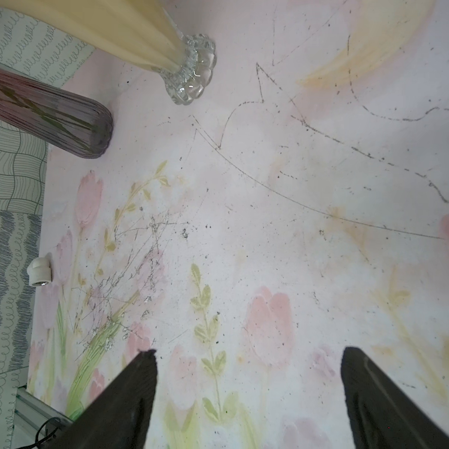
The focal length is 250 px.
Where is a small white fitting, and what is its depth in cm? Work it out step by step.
Position in the image: (40, 272)
Endpoints: (37, 258), (41, 286)
Apparent size = √((41 - 37)² + (286 - 258)²) = 28 px
Physical size ≈ 5.8 cm
Depth = focal length × physical size / apparent size = 250 × 5.8 / 28 = 51.8 cm
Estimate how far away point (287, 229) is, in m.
0.25
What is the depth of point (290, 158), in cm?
25.4
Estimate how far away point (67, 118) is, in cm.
42.3
